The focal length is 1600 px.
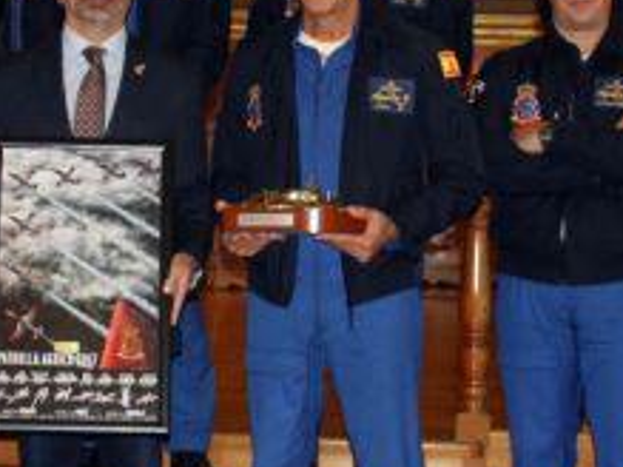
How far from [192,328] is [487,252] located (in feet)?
4.09

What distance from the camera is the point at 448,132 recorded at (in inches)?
146

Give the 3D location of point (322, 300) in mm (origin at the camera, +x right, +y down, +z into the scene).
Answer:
(25, 152, 3651)

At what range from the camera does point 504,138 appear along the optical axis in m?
3.90

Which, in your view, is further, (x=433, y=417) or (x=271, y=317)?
(x=433, y=417)

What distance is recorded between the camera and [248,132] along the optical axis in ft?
12.3

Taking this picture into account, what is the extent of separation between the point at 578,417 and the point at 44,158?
1520mm

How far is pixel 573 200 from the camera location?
3.86m

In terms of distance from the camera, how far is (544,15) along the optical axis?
414 cm

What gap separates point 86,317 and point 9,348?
0.19m

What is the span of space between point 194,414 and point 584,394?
3.56ft

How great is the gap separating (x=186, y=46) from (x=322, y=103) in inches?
32.7

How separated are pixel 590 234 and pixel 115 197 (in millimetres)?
1131

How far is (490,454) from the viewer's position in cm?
481

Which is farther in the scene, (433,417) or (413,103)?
(433,417)

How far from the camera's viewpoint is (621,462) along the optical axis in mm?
3885

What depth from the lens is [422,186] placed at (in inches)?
147

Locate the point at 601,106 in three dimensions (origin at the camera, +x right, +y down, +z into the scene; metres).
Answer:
(0.69, -0.30, 3.88)

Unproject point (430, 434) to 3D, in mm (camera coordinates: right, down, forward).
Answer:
(367, 619, 4995)

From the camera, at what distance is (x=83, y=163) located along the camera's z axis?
359 centimetres
